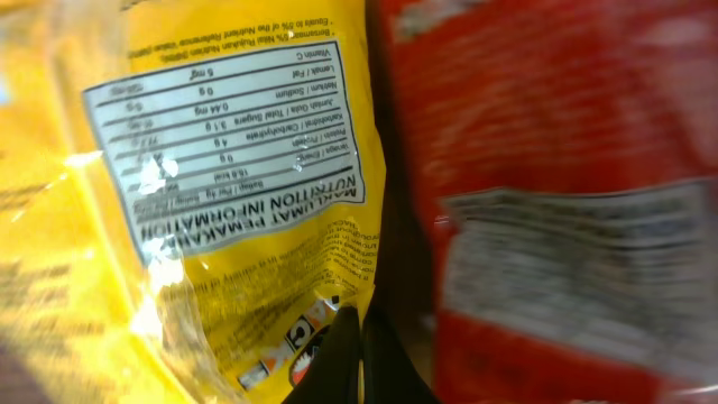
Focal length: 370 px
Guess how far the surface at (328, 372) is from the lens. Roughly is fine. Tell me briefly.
It's about 64 mm away.
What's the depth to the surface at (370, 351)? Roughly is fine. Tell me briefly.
I'd estimate 71 mm.
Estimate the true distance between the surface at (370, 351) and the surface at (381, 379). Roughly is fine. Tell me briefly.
Approximately 10 mm.
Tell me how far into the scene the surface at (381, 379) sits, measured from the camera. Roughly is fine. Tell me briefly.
Approximately 61 mm.
